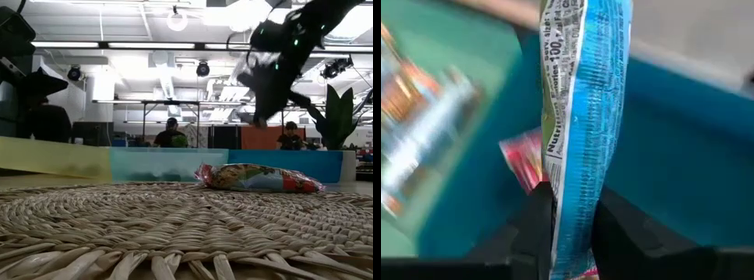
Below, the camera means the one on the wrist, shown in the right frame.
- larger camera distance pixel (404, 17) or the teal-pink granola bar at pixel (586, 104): pixel (404, 17)
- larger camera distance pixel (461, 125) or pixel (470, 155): pixel (461, 125)
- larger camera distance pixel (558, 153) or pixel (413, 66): pixel (413, 66)
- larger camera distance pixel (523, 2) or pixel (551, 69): pixel (523, 2)
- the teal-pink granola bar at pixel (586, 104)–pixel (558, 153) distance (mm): 15
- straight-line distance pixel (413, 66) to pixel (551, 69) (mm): 255
